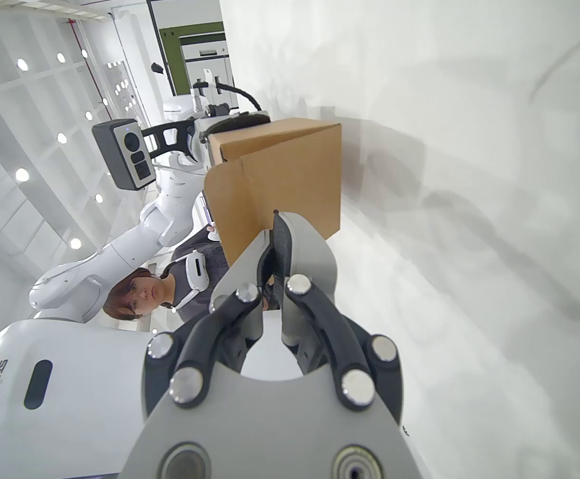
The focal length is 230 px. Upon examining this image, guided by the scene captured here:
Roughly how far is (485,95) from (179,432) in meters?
0.143

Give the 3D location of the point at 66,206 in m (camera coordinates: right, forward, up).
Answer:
(-4.711, 4.318, 0.676)

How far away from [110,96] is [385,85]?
8.275m

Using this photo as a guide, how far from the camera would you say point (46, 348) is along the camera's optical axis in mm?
323

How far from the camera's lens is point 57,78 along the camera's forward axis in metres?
4.302

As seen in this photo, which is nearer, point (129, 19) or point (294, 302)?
point (294, 302)

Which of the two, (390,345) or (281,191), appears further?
(281,191)

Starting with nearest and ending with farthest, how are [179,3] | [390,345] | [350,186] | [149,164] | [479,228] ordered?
[390,345], [479,228], [350,186], [149,164], [179,3]

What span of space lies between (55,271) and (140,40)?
24.158 feet

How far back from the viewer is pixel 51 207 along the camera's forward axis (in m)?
4.082

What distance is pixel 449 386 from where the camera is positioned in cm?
15.2

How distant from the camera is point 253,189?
134 millimetres

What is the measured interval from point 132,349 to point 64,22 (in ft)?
28.117

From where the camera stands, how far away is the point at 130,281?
83.2cm

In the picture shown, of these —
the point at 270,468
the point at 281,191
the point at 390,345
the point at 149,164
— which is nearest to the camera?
the point at 270,468

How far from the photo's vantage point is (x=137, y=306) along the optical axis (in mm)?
819

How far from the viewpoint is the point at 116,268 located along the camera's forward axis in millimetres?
520

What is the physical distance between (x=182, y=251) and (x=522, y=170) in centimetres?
109.1

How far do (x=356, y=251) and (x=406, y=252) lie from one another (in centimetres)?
7.3

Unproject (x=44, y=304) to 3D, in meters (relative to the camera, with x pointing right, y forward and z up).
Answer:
(-0.522, 0.434, -0.141)

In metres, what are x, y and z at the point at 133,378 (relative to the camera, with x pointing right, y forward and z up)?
(-0.258, 0.357, -0.227)

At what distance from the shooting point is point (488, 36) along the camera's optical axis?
0.070 meters
